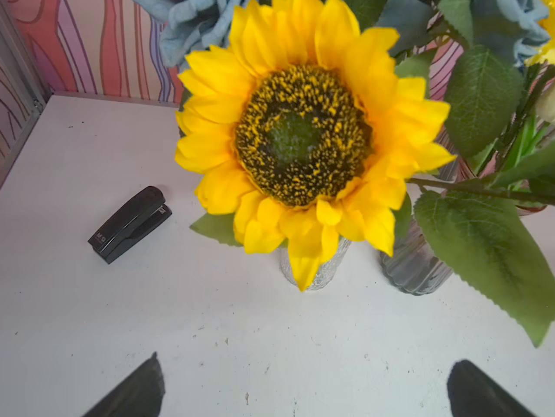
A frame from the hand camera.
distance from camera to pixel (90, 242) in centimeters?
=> It's about 37.8 cm away.
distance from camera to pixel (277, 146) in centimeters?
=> It's about 11.4 cm away.
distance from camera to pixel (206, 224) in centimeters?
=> It's about 13.5 cm away.
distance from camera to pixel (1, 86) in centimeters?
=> It's about 50.6 cm away.
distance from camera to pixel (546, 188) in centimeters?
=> It's about 12.8 cm away.
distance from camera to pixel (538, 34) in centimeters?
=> It's about 13.6 cm away.
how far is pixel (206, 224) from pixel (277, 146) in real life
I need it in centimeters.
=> approx 4.8 cm
